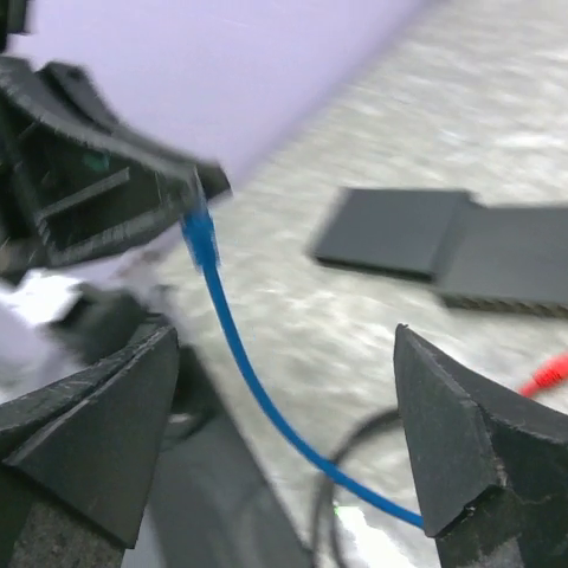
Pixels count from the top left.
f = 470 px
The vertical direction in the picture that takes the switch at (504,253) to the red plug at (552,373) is down.
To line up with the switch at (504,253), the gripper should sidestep right.
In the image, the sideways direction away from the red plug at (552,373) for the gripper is left.
